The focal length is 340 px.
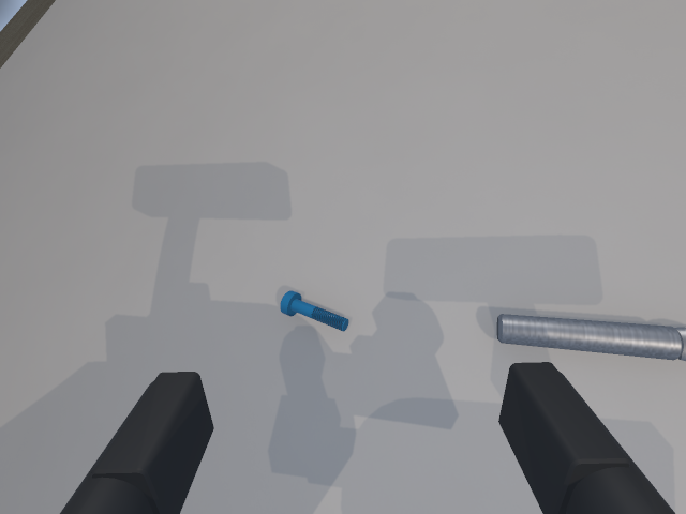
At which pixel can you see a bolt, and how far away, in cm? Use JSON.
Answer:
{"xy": [296, 305], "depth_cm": 15.7}

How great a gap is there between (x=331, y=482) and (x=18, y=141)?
418 millimetres

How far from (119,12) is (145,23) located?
0.225 ft

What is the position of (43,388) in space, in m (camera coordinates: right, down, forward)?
(-0.169, 0.074, 0.193)

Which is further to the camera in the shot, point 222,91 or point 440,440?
point 222,91

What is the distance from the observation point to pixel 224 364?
6.50 inches

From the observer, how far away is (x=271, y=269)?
180mm

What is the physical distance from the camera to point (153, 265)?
20.7 cm

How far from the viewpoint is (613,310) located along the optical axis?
12.6 centimetres

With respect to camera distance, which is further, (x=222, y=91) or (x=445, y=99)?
(x=222, y=91)

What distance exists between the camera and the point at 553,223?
14.6 cm

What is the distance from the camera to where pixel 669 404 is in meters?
0.111

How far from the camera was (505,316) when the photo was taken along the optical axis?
128 mm

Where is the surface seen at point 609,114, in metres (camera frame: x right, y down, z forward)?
(0.124, -0.066, 0.159)

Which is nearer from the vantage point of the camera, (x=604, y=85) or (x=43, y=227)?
(x=604, y=85)

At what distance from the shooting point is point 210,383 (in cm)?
16.3

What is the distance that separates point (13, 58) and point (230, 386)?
0.552 meters

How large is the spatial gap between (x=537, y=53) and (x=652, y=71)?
0.172ft
